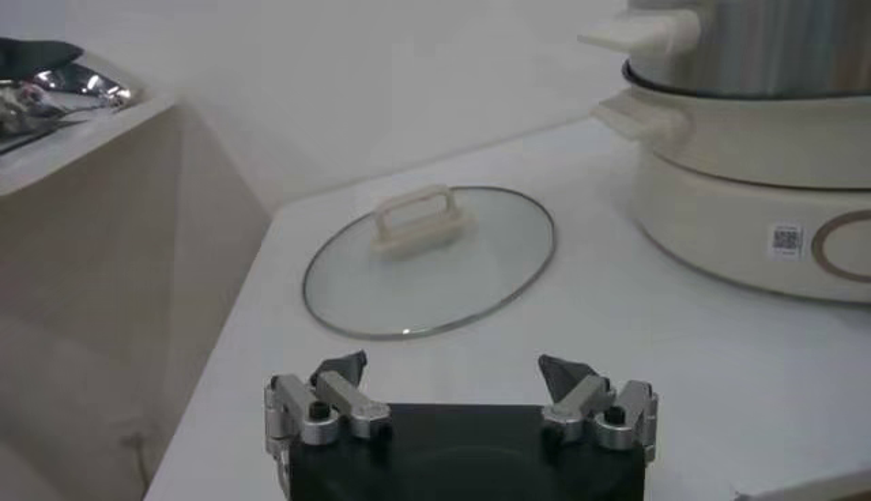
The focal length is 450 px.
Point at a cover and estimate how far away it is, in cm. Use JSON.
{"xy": [429, 267], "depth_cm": 46.5}
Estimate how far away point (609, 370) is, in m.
0.307
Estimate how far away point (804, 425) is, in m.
0.244
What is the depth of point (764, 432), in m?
0.246
